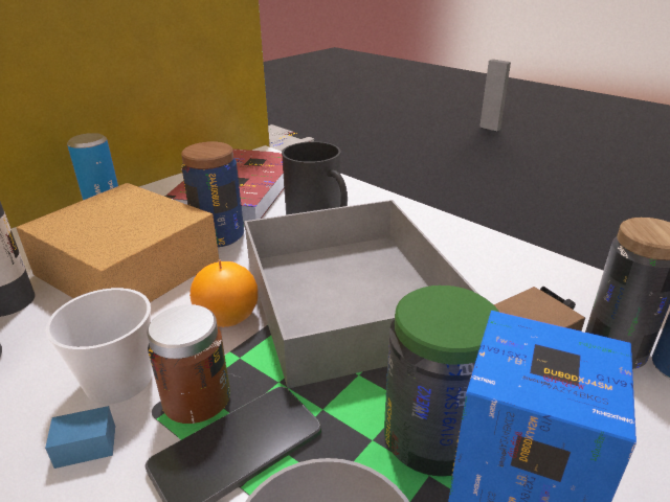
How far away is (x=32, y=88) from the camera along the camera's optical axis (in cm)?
76.2

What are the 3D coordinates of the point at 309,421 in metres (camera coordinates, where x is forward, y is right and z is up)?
(0.471, -0.023, -0.153)

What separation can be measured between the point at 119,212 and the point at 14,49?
282mm

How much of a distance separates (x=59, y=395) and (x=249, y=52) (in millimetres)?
719

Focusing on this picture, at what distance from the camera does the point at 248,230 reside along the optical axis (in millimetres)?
664

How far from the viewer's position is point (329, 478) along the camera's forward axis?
40.1cm

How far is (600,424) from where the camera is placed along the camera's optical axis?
225 mm

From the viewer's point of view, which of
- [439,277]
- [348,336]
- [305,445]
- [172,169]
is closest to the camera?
[305,445]

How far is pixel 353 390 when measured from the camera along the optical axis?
0.514m

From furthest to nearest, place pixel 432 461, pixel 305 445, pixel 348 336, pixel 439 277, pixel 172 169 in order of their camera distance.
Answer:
pixel 172 169, pixel 439 277, pixel 348 336, pixel 305 445, pixel 432 461

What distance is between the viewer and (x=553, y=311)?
58.2 cm

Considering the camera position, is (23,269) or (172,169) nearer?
(23,269)

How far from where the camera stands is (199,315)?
18.30 inches

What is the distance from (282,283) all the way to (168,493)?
300 millimetres

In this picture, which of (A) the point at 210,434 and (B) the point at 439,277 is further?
(B) the point at 439,277

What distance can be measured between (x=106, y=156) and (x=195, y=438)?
18.78 inches

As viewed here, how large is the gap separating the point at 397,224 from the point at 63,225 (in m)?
0.430

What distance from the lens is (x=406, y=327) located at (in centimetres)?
38.2

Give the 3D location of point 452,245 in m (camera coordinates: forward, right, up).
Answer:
(0.752, 0.167, 0.008)

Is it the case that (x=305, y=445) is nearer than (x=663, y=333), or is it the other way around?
(x=305, y=445)

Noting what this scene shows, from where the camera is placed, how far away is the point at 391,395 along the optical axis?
1.380ft

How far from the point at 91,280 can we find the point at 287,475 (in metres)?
0.341

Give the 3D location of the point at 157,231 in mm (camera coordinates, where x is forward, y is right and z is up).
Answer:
(645, -216, 24)
